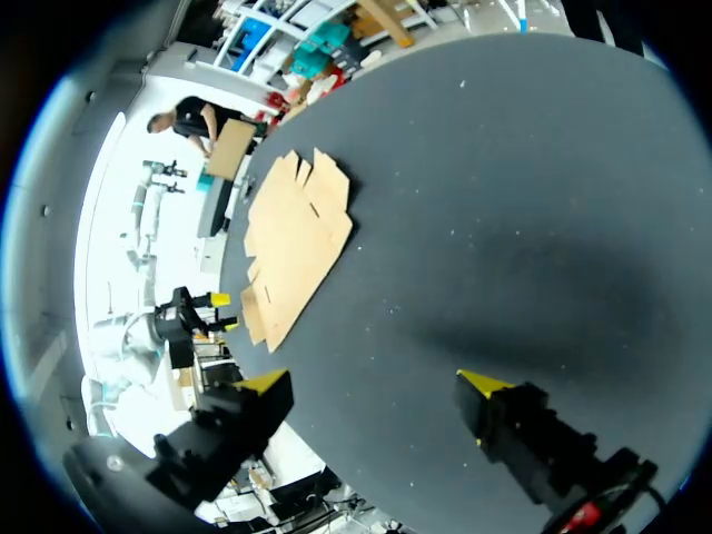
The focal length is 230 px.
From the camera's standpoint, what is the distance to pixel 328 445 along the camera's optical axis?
27.8 centimetres

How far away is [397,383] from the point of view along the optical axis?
0.712 ft

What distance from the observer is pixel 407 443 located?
0.658 ft

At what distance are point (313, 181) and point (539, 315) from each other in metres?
0.361

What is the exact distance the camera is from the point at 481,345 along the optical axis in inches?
6.68

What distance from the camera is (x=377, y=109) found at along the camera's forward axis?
273 mm

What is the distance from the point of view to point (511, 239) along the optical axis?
0.160 meters

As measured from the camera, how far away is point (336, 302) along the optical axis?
0.936ft

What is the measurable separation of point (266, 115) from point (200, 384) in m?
3.532

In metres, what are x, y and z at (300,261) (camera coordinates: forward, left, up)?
(0.345, 0.110, 0.036)

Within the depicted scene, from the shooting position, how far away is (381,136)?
0.262 m

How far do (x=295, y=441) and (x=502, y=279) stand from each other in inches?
88.36

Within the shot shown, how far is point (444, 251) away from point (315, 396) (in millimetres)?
260

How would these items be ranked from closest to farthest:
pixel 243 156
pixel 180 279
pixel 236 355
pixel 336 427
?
pixel 336 427
pixel 236 355
pixel 243 156
pixel 180 279

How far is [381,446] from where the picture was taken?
22.1cm

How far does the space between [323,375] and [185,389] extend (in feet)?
11.678

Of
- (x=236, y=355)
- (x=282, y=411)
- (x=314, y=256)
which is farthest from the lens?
(x=236, y=355)

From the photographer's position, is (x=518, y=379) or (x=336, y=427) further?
(x=336, y=427)

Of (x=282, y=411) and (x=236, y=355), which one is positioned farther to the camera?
(x=236, y=355)

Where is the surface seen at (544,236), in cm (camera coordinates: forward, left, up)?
(14.1, -13.3, 3.8)

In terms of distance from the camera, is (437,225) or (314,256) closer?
(437,225)

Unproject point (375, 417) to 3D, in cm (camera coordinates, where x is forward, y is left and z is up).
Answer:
(23.0, -0.3, -14.7)

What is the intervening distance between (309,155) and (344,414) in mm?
433
